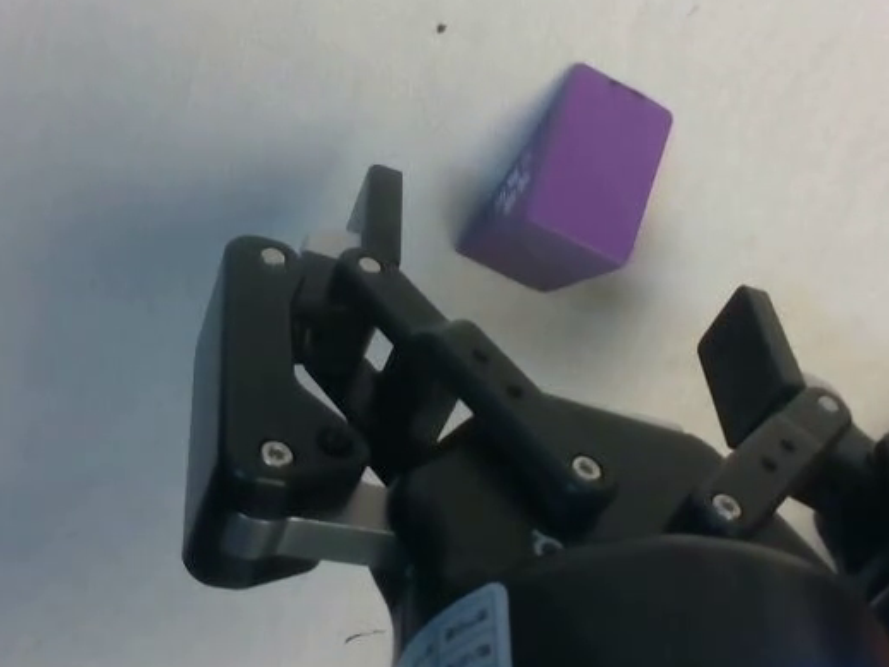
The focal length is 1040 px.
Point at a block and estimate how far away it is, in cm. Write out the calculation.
Position in the image: (567, 179)
Opposite edges: (521, 281), (641, 94)
Span in pixels = √((641 - 521)² + (281 - 94)²) = 222 px
True span ≈ 5.6 cm
Distance from the camera = focal length · true span / span in pixels = 1040 · 5.6 / 222 = 26.2 cm
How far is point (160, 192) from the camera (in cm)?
26.8
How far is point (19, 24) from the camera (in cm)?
24.1
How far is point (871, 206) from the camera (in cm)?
27.1
